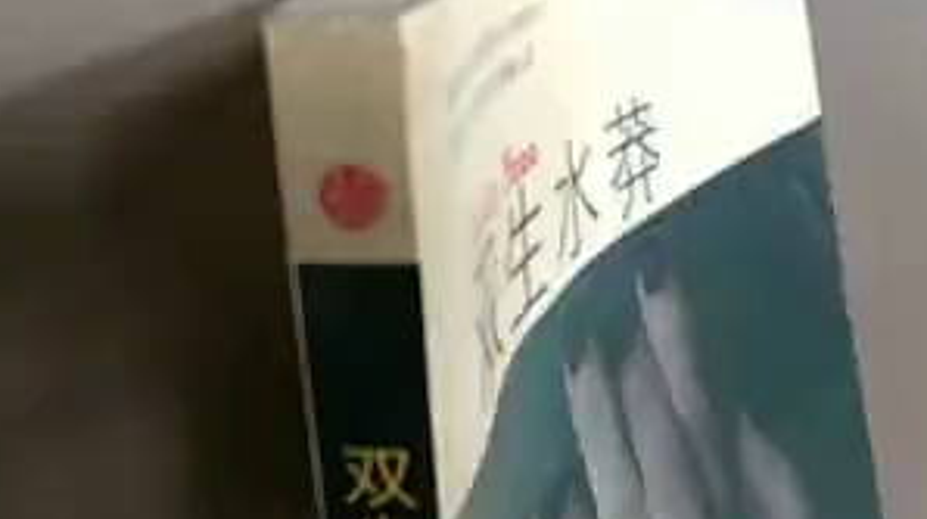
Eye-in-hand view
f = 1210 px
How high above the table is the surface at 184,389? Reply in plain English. The surface at 184,389 is 0.0 cm above the table.
